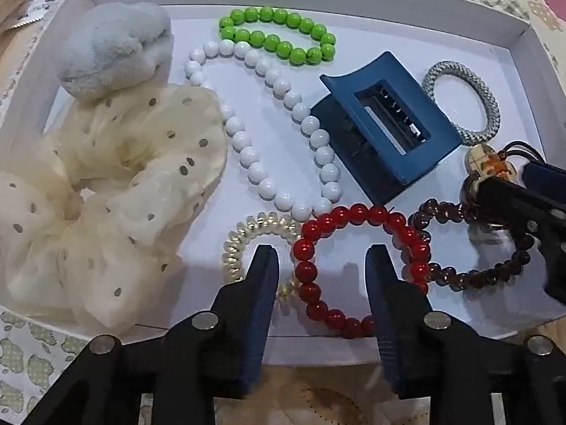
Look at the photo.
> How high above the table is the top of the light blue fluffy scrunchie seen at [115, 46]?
Its top is 6.4 cm up.
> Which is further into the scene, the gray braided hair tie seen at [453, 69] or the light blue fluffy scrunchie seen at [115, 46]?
The more distant is the gray braided hair tie.
